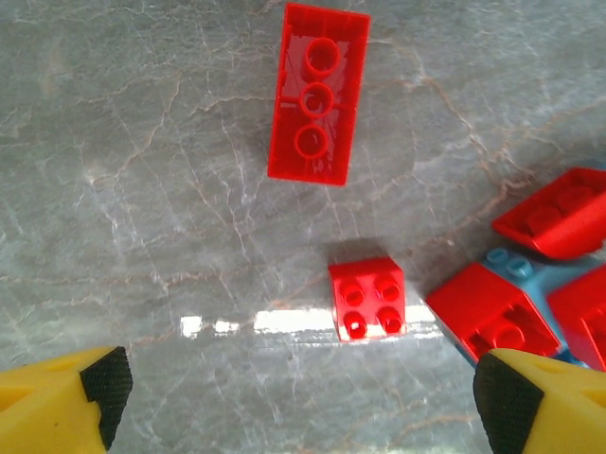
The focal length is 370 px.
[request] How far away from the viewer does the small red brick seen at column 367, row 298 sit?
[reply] 16.6cm.
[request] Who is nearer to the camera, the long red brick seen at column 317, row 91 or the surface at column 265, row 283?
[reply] The long red brick seen at column 317, row 91.
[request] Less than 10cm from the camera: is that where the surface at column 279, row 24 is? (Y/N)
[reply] N.
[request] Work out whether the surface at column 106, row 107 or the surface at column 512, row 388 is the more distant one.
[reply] The surface at column 106, row 107.
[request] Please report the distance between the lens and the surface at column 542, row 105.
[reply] 17.0cm.
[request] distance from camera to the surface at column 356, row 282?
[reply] 16.5cm.
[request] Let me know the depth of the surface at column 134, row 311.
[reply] 18.1cm.
